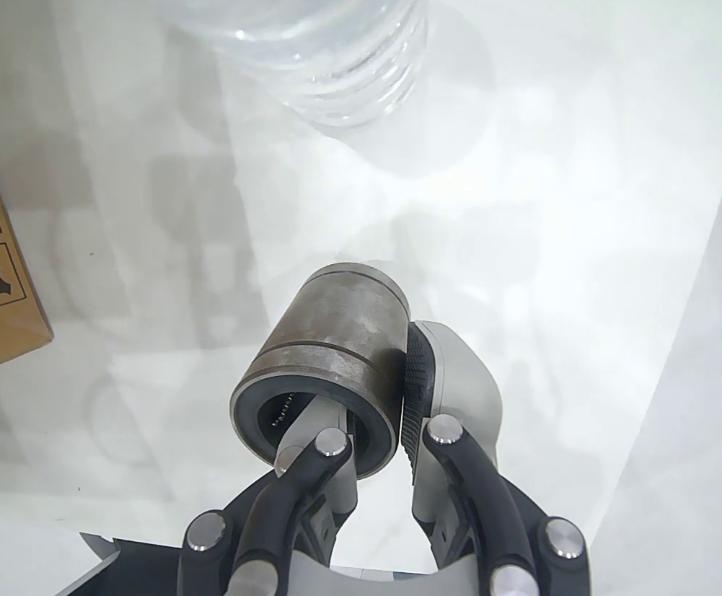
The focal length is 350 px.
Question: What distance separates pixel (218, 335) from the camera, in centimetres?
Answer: 21.2 centimetres

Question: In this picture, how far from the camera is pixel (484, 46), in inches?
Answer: 6.1 inches

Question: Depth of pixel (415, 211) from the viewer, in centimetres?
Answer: 17.8 centimetres

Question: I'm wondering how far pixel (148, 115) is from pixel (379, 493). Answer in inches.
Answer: 10.1 inches

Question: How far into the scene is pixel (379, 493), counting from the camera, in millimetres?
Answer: 227 millimetres

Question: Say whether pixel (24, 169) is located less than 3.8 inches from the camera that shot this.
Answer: no

